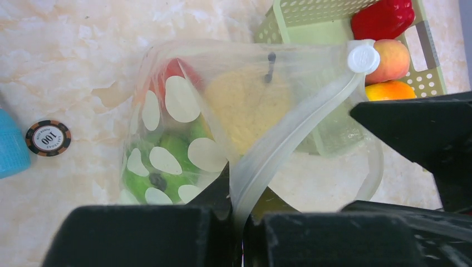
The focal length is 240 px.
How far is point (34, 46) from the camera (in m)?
0.262
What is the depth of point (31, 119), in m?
0.256
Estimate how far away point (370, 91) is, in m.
0.398
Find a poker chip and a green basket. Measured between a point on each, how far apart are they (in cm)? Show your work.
Poker chip: pixel (48, 134), depth ≈ 25.8 cm
Green basket: pixel (302, 21), depth ≈ 38.8 cm
Difference across the image ≈ 36.0 cm
Depth difference = 38.8 − 25.8 = 13.0 cm
Distance = √(difference across the image² + depth difference²) = √(36.0² + 13.0²) = 38.3 cm
